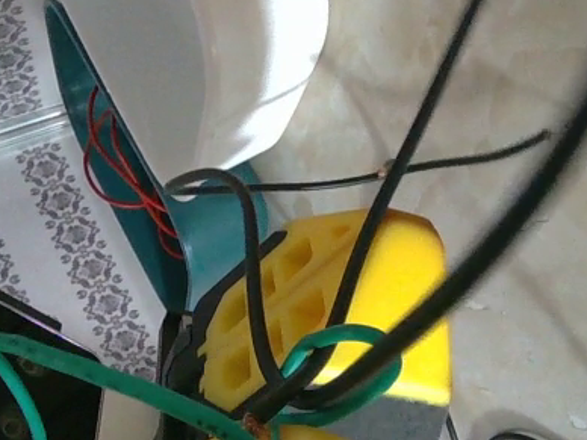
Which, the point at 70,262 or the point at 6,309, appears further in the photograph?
the point at 70,262

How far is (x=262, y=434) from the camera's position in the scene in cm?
8.4

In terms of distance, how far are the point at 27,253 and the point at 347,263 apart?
0.836 metres

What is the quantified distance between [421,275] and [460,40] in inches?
3.81

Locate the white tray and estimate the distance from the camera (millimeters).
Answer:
(236,29), 212 millimeters

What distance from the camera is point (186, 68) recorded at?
1.191ft

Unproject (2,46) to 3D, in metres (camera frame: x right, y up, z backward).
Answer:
(-0.374, 0.224, -0.747)

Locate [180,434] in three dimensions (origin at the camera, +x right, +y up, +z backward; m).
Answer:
(-0.029, -0.056, -0.152)

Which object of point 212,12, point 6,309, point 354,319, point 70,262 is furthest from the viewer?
point 70,262

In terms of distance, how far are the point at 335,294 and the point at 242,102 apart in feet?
0.430

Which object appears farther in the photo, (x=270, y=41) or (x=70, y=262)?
(x=70, y=262)

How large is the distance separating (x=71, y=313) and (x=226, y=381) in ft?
2.549

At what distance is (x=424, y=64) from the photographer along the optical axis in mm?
215

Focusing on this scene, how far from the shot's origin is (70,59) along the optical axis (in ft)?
1.573

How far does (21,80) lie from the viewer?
82.7cm

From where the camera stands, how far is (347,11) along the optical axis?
240 millimetres

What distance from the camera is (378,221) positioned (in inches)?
5.01

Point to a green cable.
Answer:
[35,350]

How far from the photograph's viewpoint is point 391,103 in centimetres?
23.9
